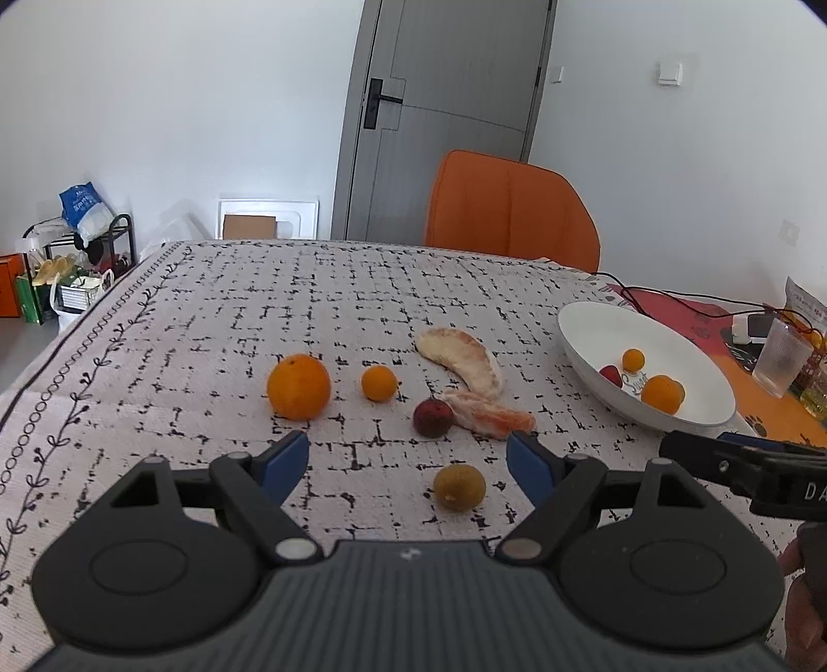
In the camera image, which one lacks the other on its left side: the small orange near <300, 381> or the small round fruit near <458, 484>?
the small orange
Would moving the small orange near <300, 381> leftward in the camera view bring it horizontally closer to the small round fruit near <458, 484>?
no
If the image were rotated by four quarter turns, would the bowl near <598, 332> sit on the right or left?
right
